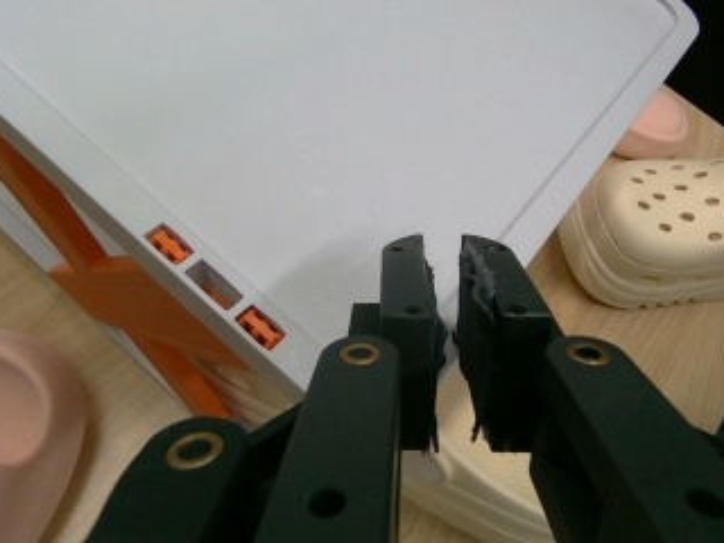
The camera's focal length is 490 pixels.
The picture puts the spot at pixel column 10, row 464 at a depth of 0.192 m.
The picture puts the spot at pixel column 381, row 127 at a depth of 0.137 m.
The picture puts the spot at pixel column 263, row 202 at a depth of 0.118 m.
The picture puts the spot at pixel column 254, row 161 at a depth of 0.123 m.
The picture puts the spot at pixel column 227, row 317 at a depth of 0.101 m.
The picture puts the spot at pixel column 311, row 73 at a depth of 0.140 m.
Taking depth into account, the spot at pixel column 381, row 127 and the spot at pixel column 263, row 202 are 0.042 m apart.
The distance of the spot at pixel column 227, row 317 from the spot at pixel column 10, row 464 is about 0.153 m.
